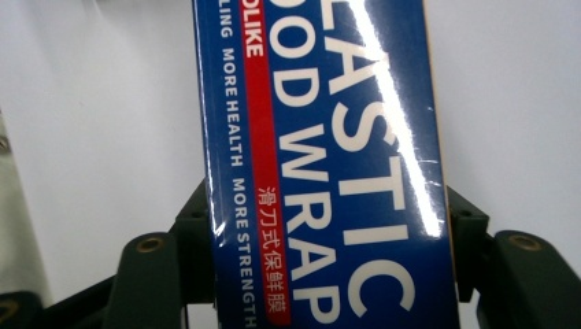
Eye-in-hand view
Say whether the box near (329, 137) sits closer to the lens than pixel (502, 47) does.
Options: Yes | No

Yes

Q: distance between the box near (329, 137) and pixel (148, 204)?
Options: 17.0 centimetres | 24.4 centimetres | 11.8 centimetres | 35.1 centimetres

17.0 centimetres

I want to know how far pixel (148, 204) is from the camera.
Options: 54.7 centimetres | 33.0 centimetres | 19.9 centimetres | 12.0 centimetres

19.9 centimetres

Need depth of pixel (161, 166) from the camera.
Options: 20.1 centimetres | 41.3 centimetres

20.1 centimetres

